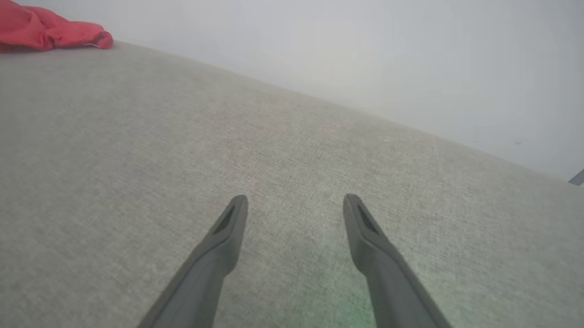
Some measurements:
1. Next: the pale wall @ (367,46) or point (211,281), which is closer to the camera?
Should be point (211,281).
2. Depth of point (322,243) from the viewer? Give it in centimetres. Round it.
Approximately 14 cm.
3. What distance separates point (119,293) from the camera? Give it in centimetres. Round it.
It's roughly 11 cm from the lens.
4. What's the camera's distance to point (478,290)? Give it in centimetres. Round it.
The depth is 13 cm.
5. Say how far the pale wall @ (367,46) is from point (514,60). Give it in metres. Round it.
I get 0.19 m.
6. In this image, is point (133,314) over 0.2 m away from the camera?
No.
